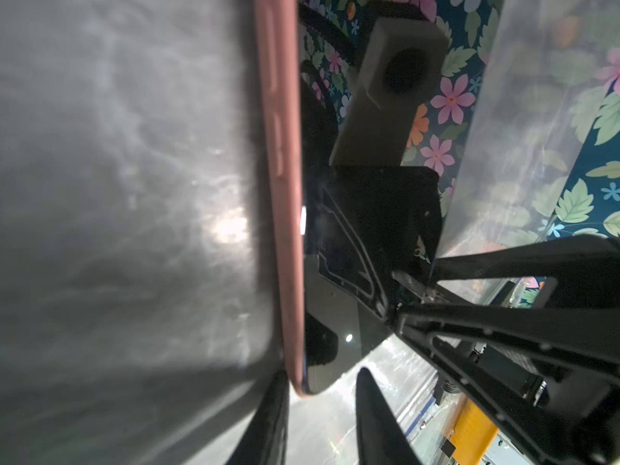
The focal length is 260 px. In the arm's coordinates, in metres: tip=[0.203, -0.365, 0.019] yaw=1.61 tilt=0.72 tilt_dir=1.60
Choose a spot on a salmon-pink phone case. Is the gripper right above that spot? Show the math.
Salmon-pink phone case: at (279, 161)
Going straight down, the gripper lands at: (315, 376)
Gap right in the image ≈ -0.009 m
Gap up in the image ≈ 0.075 m
Image right, in the arm's axes = (cos(yaw), sin(yaw)) = (cos(1.61), sin(1.61)) = (-0.039, 0.999)
Image up, in the arm's axes = (-sin(yaw), cos(yaw)) = (-0.999, -0.039)
Move = gap right * image right + gap up * image up = -0.009 * (-0.039, 0.999) + 0.075 * (-0.999, -0.039) = (-0.075, -0.012) m
Goal = tip + move = (0.203, -0.365) + (-0.075, -0.012) = (0.128, -0.377) m
Distance to move = sqrt((-0.075)^2 + (-0.012)^2) = 0.076 m
Lined up (within 0.02 m)? 0.076 >= 0.02, so no
